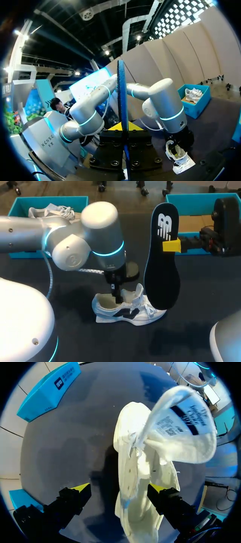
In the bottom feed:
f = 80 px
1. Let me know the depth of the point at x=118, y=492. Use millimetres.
175 millimetres
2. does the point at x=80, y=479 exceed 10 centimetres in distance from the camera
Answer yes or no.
yes
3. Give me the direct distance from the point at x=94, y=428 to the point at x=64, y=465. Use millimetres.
133 millimetres
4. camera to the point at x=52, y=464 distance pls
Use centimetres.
17.8 centimetres
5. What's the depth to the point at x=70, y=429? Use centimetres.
19.4 centimetres
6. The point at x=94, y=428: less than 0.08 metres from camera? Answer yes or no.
no
